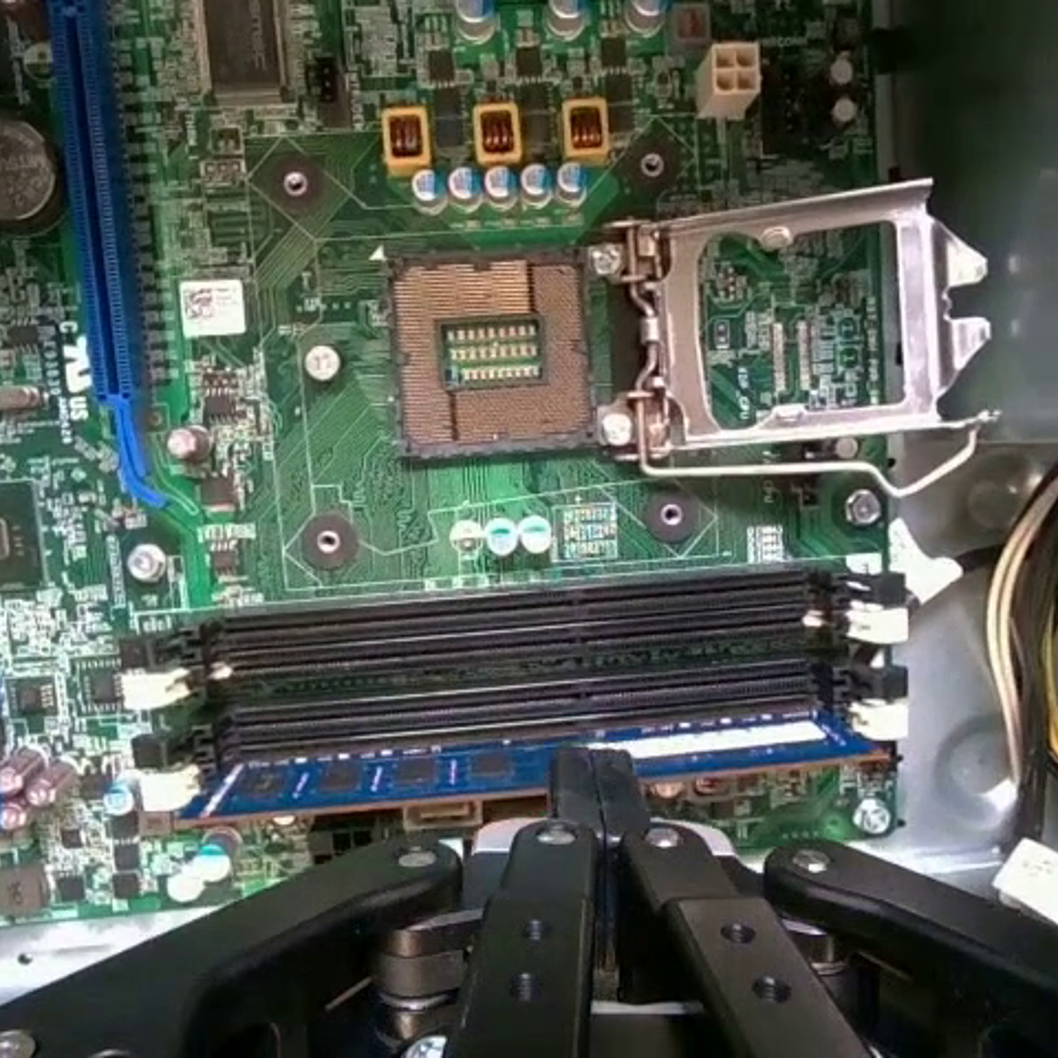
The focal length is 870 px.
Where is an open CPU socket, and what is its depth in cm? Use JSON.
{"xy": [492, 355], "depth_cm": 18.6}
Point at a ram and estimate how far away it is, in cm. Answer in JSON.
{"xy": [483, 774], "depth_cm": 17.7}
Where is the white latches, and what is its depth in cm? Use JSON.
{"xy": [876, 717], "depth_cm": 18.3}
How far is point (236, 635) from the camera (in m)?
0.184
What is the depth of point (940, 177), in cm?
18.1
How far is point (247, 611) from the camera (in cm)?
18.6
